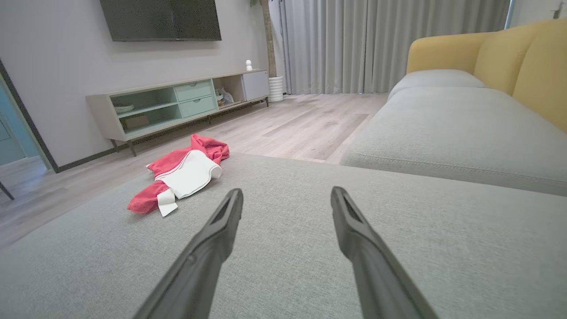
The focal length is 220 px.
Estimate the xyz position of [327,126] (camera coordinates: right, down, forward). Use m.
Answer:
(0.394, -0.455, 1.973)

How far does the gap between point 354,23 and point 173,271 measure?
12.656ft

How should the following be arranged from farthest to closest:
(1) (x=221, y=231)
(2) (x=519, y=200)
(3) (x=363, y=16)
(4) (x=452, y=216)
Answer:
(3) (x=363, y=16) > (2) (x=519, y=200) > (4) (x=452, y=216) > (1) (x=221, y=231)

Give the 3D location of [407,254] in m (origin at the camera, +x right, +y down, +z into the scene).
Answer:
(0.122, 0.076, 0.213)

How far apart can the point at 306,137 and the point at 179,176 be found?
1437mm

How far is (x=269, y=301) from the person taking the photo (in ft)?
0.630

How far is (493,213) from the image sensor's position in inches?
10.06

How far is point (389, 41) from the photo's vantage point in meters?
2.940

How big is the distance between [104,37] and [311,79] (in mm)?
2815

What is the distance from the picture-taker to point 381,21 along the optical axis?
2.892 meters

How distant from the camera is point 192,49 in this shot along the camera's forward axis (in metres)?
2.374

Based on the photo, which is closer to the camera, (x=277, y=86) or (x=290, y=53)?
(x=277, y=86)

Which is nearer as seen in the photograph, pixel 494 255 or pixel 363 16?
pixel 494 255

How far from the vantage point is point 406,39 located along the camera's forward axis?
2.837m

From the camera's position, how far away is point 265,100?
3.238m

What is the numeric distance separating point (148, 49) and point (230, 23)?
1.196 m

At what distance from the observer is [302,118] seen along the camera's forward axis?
2.338 m

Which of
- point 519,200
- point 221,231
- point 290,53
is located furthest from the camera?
point 290,53

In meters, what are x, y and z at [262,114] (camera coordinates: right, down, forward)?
(-0.260, -0.777, 2.705)

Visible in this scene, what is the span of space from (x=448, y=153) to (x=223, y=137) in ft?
5.966

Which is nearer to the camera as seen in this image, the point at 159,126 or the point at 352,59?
the point at 159,126

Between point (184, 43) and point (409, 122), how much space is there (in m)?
2.500

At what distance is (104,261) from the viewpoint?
0.873 ft
